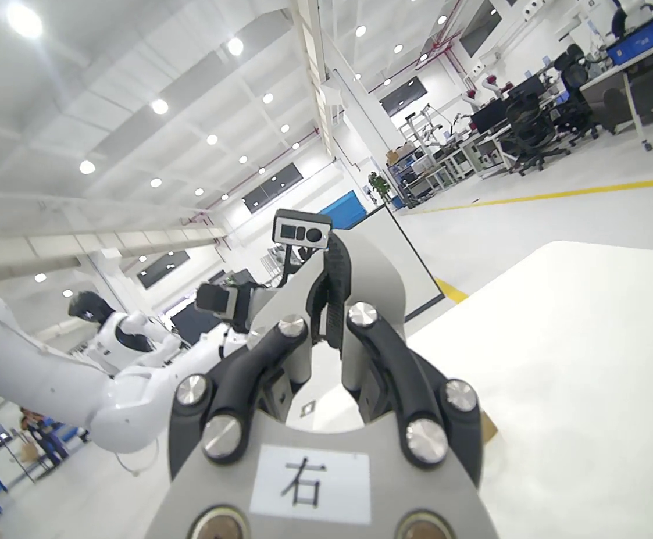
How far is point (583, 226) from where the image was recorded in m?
1.84

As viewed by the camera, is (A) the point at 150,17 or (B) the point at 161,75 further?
(B) the point at 161,75

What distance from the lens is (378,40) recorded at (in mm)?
4999

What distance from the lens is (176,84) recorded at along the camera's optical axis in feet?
11.43

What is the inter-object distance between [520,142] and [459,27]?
4382 millimetres

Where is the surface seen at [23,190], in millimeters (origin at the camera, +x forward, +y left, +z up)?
(3187, 4081, 1037)

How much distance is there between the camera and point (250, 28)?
11.519 feet

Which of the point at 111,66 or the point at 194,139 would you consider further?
the point at 194,139

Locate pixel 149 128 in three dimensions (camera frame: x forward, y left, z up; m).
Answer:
(3.765, 2.637, 2.113)

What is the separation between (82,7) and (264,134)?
3834mm

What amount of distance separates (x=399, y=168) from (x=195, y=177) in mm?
4410

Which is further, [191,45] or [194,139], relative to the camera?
[194,139]

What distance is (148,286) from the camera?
231.54 inches

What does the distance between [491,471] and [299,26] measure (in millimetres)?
5214

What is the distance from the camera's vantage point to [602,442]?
0.23 metres

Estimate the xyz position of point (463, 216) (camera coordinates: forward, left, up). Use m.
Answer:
(3.957, -1.979, 0.777)

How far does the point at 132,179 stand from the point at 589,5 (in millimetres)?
6483

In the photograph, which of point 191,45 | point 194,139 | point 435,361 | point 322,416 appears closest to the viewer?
point 435,361

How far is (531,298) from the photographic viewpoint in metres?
0.45

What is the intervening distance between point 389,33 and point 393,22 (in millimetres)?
228

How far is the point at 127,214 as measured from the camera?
4.86 meters

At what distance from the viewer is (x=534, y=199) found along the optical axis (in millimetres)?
2821

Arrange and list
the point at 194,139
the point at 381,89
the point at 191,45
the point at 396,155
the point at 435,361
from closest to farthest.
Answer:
1. the point at 435,361
2. the point at 191,45
3. the point at 194,139
4. the point at 396,155
5. the point at 381,89
